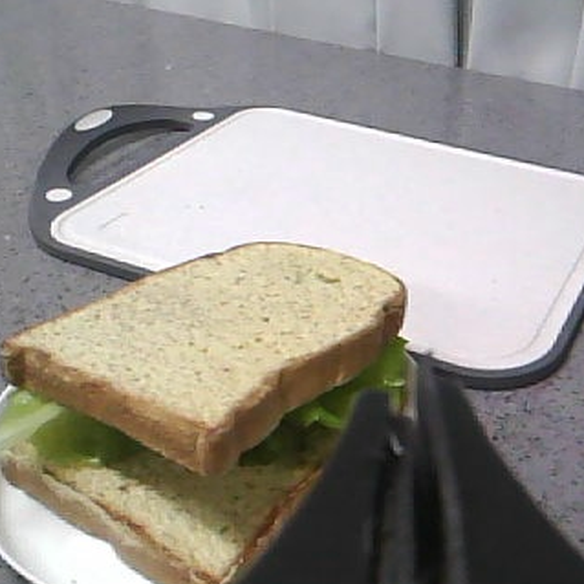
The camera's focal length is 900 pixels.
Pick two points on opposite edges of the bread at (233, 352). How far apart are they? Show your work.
Real span ≈ 13.6 cm
Endpoints: (91, 415), (398, 280)
Apparent span = sqrt((398 - 91)^2 + (415 - 280)^2) = 335 px
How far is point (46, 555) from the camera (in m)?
0.328
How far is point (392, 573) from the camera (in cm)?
8.2
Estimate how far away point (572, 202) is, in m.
0.588
